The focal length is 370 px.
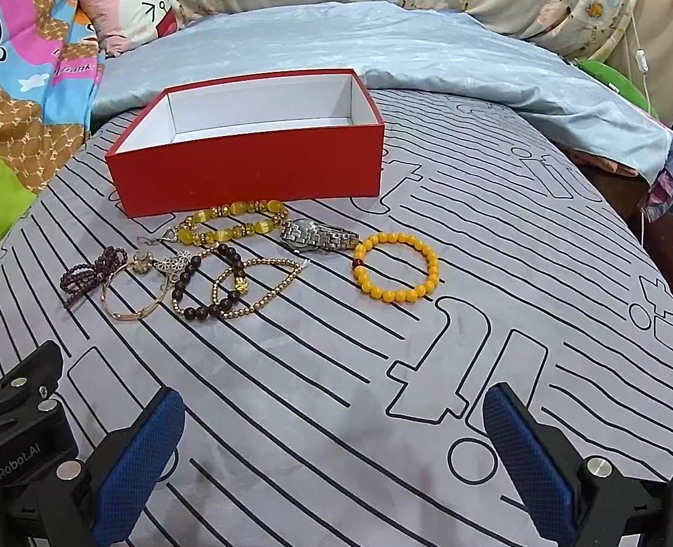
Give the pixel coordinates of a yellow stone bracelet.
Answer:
[231, 222]

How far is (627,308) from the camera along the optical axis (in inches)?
8.80

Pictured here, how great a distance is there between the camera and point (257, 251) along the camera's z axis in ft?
0.876

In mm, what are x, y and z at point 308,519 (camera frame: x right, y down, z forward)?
(-13, 110, 140)

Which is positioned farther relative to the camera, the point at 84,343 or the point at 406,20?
the point at 406,20

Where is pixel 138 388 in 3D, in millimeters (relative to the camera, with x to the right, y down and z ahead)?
(-114, 65, 185)

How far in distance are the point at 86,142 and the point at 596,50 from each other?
1.509 metres

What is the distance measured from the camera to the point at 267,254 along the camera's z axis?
265mm

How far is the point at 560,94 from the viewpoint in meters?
0.543

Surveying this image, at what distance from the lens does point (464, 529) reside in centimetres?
13.4

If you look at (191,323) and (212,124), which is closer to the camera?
(191,323)

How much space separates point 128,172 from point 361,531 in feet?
0.987

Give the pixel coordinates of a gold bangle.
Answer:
(135, 295)

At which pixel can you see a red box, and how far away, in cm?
[249,175], 28.6 cm

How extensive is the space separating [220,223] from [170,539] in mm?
232

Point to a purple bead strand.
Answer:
(90,276)

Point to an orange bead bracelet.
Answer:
[396,265]

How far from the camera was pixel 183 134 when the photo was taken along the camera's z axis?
420mm

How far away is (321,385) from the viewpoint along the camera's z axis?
0.190 meters

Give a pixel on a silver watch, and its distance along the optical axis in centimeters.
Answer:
(319, 237), 26.3 centimeters

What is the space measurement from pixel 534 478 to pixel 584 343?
6.91 inches

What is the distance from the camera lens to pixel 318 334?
21.5 centimetres

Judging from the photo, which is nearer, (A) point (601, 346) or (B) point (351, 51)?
(A) point (601, 346)
